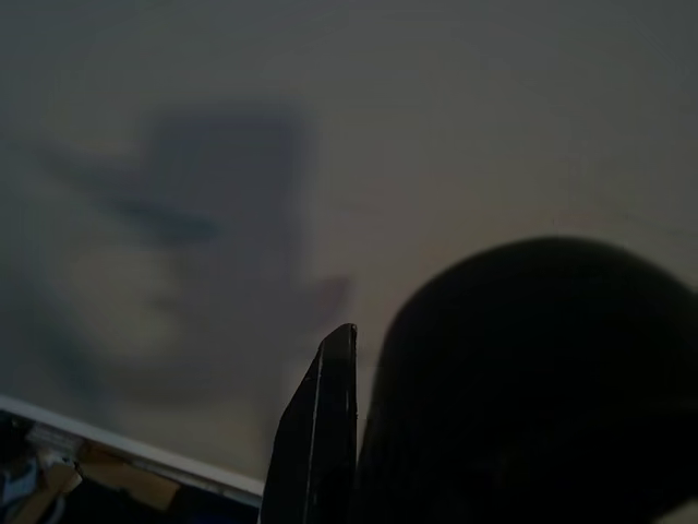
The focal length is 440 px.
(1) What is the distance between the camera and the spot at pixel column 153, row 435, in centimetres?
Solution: It's about 45.1 centimetres away.
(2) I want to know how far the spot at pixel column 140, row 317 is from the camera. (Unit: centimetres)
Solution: Depth: 29.2 centimetres.
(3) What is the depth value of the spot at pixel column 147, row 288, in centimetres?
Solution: 26.5 centimetres from the camera.
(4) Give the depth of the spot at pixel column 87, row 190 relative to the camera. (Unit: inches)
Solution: 8.4 inches or so.
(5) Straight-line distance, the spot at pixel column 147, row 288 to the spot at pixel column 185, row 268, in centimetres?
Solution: I get 4.3 centimetres.
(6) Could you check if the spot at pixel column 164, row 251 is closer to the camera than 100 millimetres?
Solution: no
